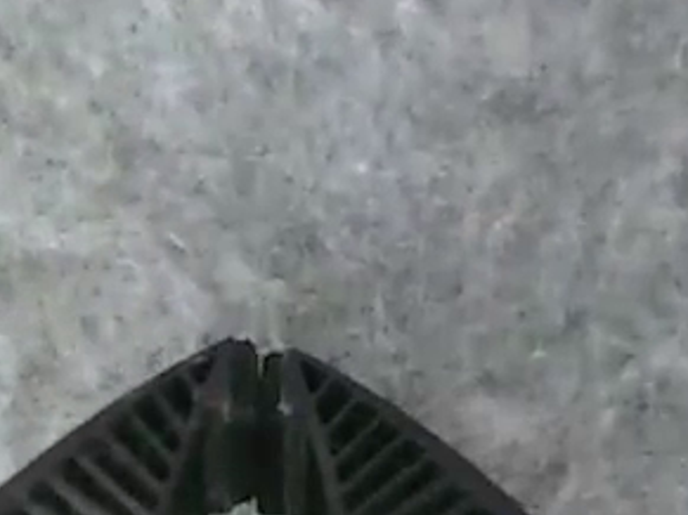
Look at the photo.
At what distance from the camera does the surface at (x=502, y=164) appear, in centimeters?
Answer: 12.3cm.
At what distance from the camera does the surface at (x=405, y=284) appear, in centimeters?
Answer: 12.5cm.
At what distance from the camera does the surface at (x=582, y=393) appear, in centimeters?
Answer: 12.5cm.
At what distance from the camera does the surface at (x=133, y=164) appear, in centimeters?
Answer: 12.5cm.
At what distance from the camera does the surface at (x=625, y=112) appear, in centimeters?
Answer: 12.3cm.
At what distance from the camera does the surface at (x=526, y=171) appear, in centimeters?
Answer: 12.3cm.
